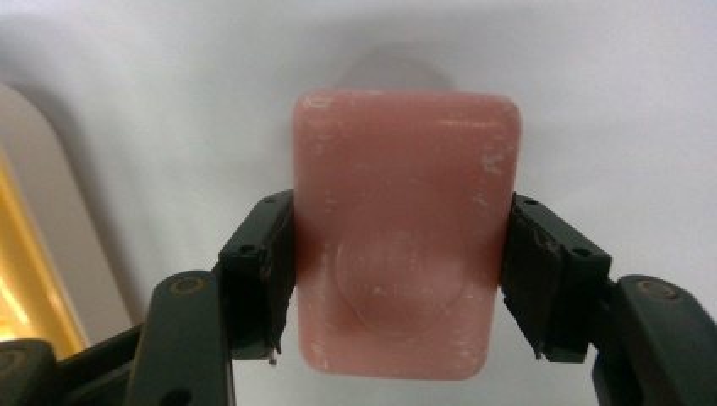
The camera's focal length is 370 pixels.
The pink soap bar at (405, 229) appears at a camera distance of 7.7 centimeters.
The spot at (477, 291) appears at a camera distance of 8.3 centimeters.
Along the camera's viewing axis, the spot at (322, 173) is 7.5 centimeters out.
The depth of the spot at (607, 39) is 11.1 centimeters.
Measured from the camera, the spot at (330, 296) is 8.4 centimeters away.
